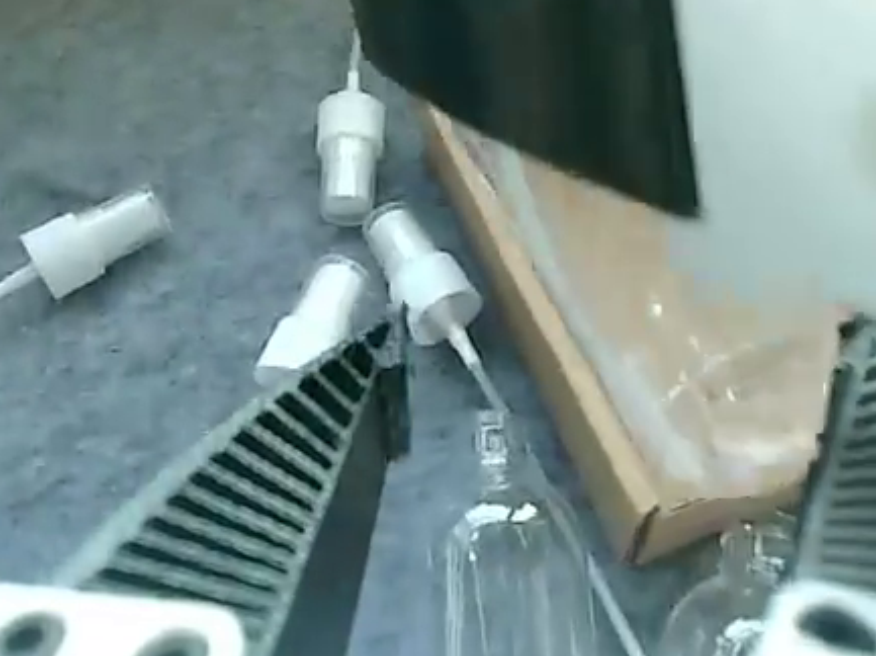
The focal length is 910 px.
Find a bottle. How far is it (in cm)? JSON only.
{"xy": [518, 596], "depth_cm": 22.6}
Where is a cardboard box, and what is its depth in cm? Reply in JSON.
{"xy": [652, 511], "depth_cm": 19.7}
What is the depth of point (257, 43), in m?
0.35
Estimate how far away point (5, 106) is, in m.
0.34
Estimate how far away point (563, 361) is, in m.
0.22
